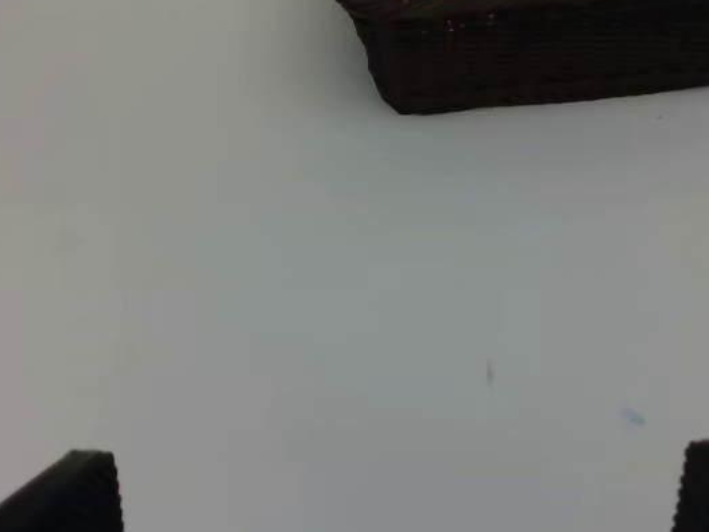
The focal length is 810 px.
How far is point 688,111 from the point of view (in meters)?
0.519

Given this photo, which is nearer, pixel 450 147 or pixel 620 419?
pixel 620 419

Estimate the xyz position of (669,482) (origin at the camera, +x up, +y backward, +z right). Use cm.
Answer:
(-3.0, -11.4, 4.4)

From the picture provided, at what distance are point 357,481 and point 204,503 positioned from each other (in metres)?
0.069

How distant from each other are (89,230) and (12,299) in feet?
0.185

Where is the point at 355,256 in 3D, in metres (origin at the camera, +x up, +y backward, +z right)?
(0.005, -0.452, 0.000)

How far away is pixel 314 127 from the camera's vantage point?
519mm

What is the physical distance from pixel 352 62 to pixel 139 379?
0.268 meters

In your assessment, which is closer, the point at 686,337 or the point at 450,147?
the point at 686,337

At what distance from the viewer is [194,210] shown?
1.561ft

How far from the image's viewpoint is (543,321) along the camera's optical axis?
1.382 ft

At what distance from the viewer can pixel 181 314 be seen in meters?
0.430

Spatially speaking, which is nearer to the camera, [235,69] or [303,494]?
[303,494]

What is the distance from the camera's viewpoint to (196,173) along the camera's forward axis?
0.496 metres

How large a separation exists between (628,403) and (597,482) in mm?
46

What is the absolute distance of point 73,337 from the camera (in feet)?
1.387

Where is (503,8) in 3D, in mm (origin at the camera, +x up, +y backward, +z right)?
(135, -431, 78)

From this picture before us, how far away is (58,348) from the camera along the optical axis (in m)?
0.419

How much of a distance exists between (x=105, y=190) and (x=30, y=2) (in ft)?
0.695

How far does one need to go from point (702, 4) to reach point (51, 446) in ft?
1.318

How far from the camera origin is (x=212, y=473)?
0.374 metres
